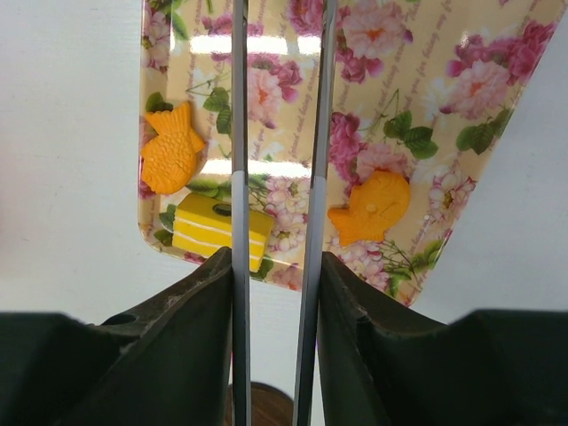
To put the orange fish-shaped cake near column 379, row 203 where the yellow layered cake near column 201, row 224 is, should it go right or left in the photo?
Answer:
left
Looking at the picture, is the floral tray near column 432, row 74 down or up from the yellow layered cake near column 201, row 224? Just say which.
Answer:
up
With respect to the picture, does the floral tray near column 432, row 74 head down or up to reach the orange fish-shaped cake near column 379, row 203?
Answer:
down
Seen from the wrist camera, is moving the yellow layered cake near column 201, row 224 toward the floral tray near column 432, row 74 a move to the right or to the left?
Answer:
right
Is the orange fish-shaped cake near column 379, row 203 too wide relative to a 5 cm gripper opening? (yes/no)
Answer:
no
